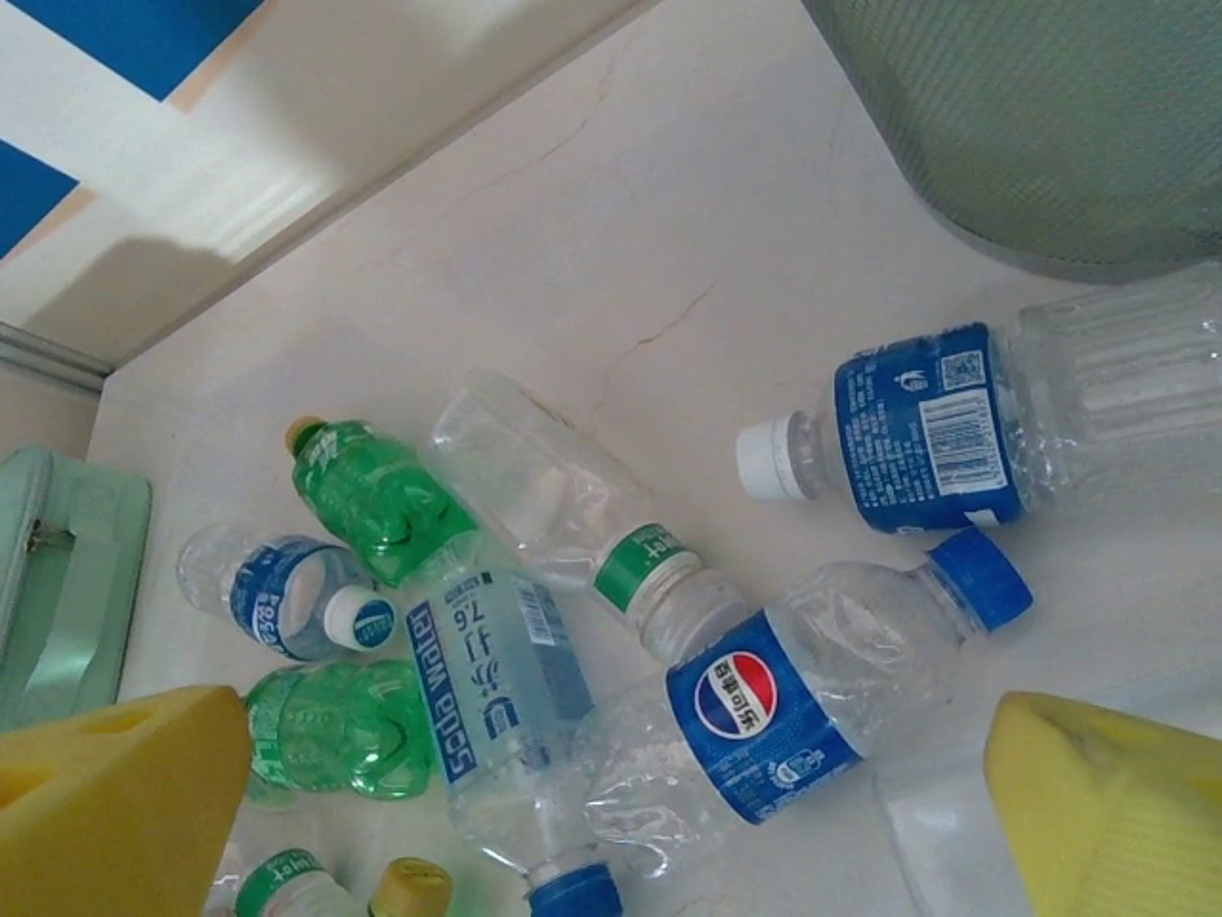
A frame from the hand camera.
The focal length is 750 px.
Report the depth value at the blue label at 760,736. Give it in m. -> roughly 0.225 metres
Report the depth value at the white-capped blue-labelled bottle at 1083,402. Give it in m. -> roughly 0.203 metres
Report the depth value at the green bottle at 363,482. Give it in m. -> roughly 0.374 metres
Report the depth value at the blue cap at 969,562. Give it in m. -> roughly 0.226 metres
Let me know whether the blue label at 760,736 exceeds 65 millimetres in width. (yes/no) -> no
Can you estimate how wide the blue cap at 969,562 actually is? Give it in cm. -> roughly 1.7 centimetres
